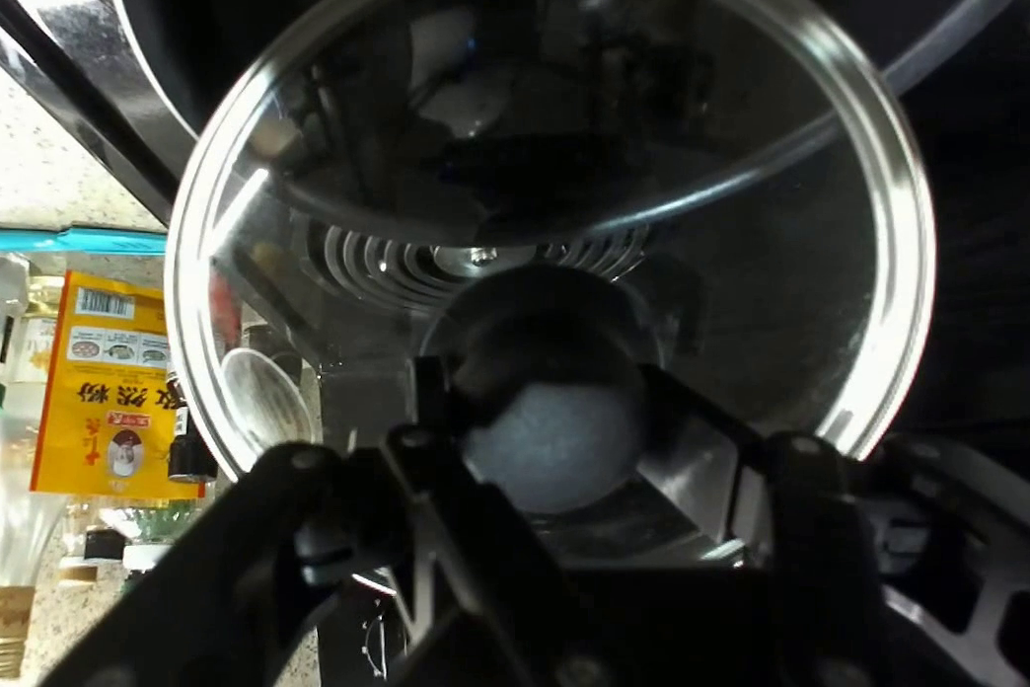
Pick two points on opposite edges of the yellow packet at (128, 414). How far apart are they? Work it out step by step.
Actual size ≈ 16.3 cm
Edges: (115, 495), (149, 289)
Size in the image = √((149 − 115)² + (495 − 289)²) = 209 px
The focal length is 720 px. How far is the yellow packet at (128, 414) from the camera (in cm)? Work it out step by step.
Distance = focal length × actual size ÷ size in the image = 720 × 16.3 ÷ 209 = 56.2 cm
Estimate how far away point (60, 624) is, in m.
0.727
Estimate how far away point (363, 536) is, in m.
0.118
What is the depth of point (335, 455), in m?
0.120
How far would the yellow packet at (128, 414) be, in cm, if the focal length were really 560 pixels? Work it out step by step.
Distance = focal length × actual size ÷ size in the image = 560 × 16.3 ÷ 209 = 43.7 cm
